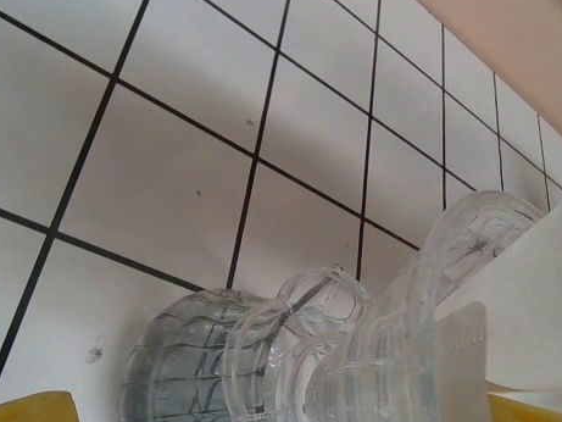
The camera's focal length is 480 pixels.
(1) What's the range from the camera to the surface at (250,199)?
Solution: About 0.307m.
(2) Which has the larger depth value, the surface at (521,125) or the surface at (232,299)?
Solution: The more distant is the surface at (521,125).
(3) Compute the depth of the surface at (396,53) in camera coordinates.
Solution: About 0.480m from the camera.
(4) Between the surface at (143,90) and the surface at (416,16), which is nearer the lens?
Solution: Closer: the surface at (143,90)
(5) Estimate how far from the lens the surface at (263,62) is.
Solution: Estimated at 0.356m.
